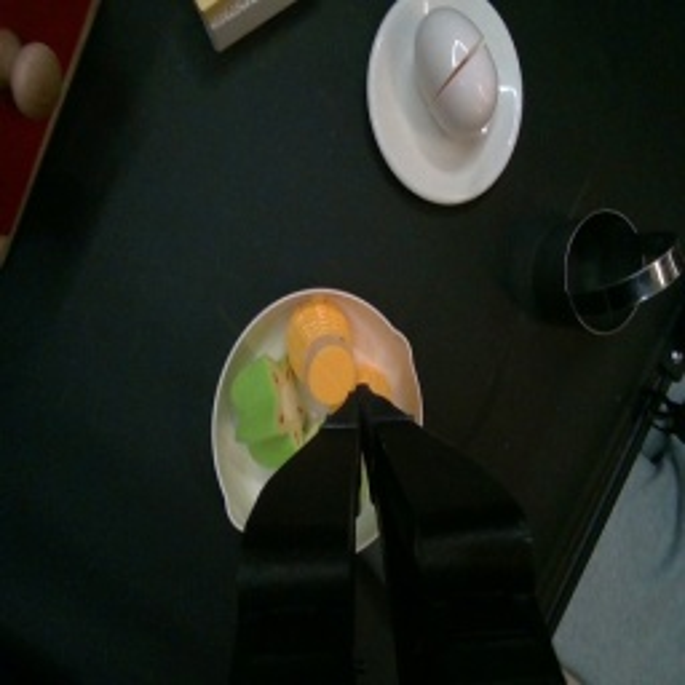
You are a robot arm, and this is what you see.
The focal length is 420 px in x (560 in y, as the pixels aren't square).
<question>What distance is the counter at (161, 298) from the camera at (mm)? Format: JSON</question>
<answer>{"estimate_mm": 240}</answer>
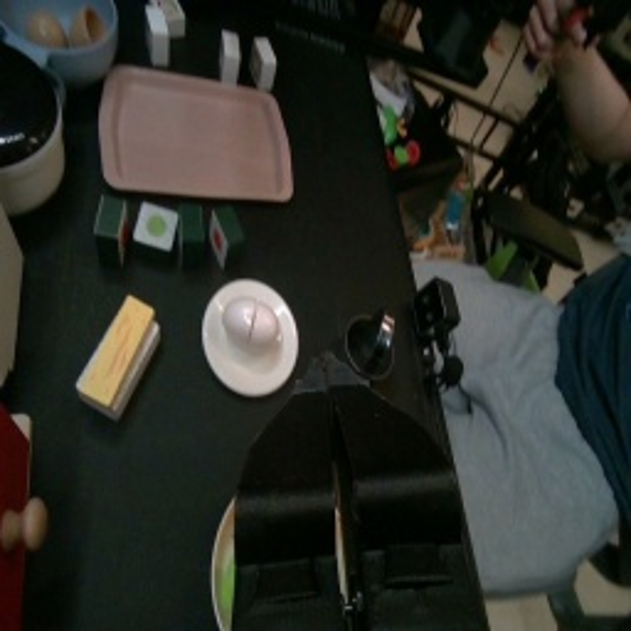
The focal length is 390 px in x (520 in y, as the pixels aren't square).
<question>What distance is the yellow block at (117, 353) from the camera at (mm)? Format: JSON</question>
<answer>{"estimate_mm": 309}</answer>
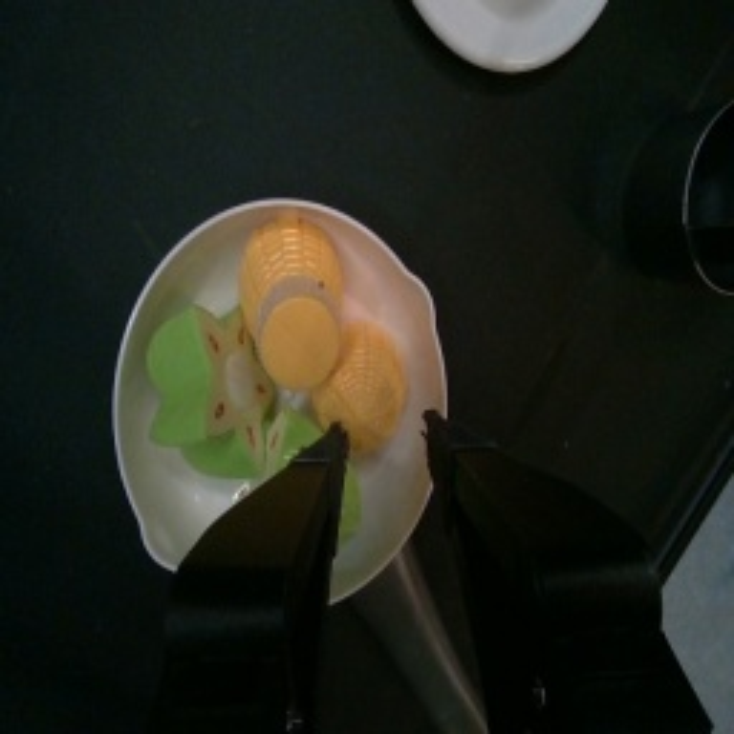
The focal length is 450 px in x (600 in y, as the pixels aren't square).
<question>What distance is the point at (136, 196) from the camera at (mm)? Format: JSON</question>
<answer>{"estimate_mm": 165}</answer>
